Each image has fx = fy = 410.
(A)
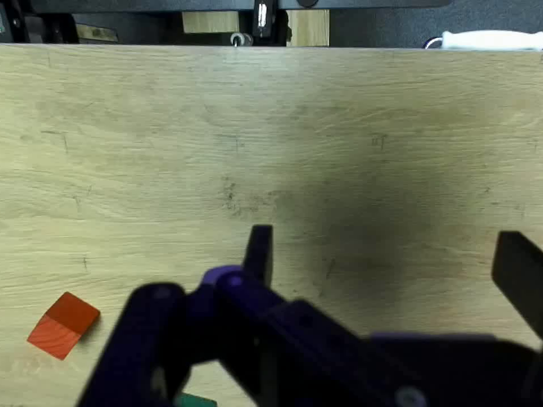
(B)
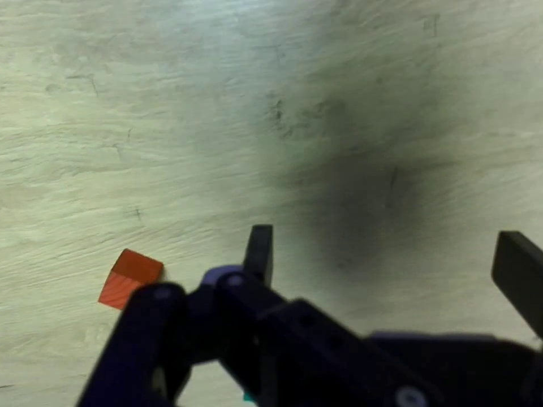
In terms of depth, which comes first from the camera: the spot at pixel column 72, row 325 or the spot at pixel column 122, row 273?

the spot at pixel column 122, row 273

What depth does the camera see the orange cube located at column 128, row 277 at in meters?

0.385 m

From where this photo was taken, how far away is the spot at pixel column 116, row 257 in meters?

0.421 m

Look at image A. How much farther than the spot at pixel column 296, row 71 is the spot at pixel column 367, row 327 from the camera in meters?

0.080 m

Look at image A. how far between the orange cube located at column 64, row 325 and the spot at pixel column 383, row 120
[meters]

0.347 m

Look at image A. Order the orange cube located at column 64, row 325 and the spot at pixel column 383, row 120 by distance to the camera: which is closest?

the spot at pixel column 383, row 120

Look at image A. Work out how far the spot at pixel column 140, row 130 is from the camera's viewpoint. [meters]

0.369 m

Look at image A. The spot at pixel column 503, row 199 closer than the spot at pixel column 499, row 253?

nope

